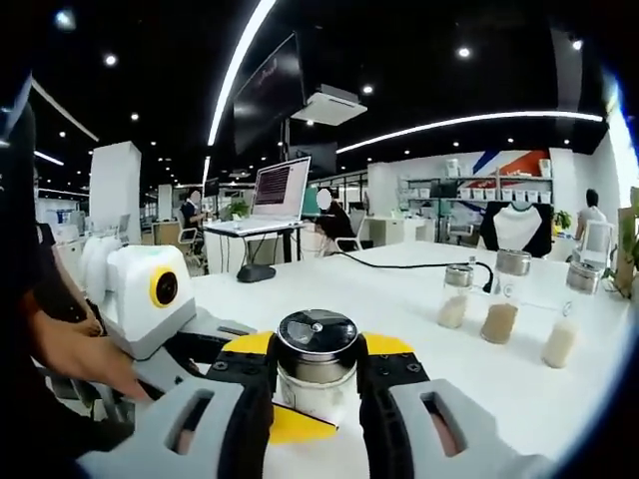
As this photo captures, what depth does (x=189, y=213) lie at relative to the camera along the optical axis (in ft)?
10.194

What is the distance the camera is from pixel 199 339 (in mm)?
129

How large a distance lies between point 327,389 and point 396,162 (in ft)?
19.772

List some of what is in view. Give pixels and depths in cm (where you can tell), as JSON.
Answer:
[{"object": "bottle", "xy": [318, 335], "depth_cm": 9.8}, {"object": "black cable", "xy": [399, 265]}]

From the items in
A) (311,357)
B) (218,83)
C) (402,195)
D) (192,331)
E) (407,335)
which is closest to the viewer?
(311,357)

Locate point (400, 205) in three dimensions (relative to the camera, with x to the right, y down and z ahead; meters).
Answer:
(2.227, -0.918, 5.302)

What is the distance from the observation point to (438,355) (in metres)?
0.193

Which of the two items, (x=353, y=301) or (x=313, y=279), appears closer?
(x=353, y=301)

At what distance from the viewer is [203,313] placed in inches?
6.18

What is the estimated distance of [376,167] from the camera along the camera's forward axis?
17.545 ft

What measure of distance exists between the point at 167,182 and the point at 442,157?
304.01 inches

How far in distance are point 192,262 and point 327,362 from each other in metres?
4.062

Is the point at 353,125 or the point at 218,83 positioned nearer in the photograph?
the point at 218,83

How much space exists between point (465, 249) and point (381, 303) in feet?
2.357

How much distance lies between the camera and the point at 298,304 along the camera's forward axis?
0.364 meters

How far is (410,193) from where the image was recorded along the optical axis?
199.72 inches

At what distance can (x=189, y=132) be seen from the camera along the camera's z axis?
3.638 meters

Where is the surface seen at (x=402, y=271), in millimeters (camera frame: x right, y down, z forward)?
(234, 90, 543)
